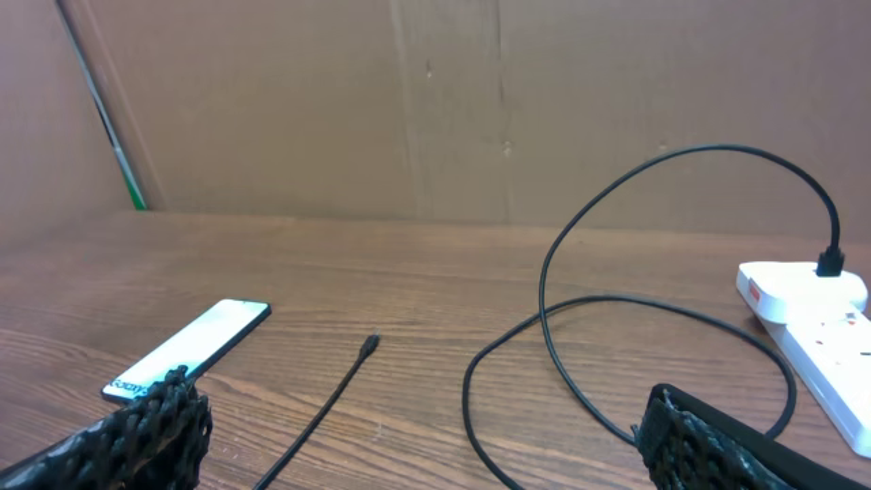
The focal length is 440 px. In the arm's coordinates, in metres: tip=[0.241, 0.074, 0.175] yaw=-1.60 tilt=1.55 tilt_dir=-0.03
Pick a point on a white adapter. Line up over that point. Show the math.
White adapter: at (809, 306)
Spot straight below the gripper: below the image
Offset right in the image ≈ 0.274 m
Offset up in the image ≈ 0.212 m
Image right, in the arm's axes = (cos(yaw), sin(yaw)) = (cos(-1.60), sin(-1.60)) = (-0.029, -1.000)
Image up, in the arm's axes = (-sin(yaw), cos(yaw)) = (1.000, -0.029)
Move = offset right × image right + offset up × image up = 0.274 × (-0.029, -1.000) + 0.212 × (1.000, -0.029) = (0.204, -0.280) m
Target = tip + move = (0.241, 0.074) + (0.204, -0.280) = (0.445, -0.206) m
Distance to move = √(0.204² + (-0.280)²) = 0.346 m
Lined up already (within 0.02 m)? 0.346 ≥ 0.02, so no
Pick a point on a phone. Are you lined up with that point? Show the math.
Phone: at (195, 347)
Spot straight below the gripper: below the image
Offset right in the image ≈ -0.260 m
Offset up in the image ≈ 0.282 m
Image right, in the arm's axes = (cos(yaw), sin(yaw)) = (cos(-1.60), sin(-1.60)) = (-0.029, -1.000)
Image up, in the arm's axes = (-sin(yaw), cos(yaw)) = (1.000, -0.029)
Move = offset right × image right + offset up × image up = -0.260 × (-0.029, -1.000) + 0.282 × (1.000, -0.029) = (0.290, 0.252) m
Target = tip + move = (0.241, 0.074) + (0.290, 0.252) = (0.531, 0.326) m
Distance to move = √(0.290² + 0.252²) = 0.384 m
Lined up (within 0.02 m)? 0.384 ≥ 0.02, so no
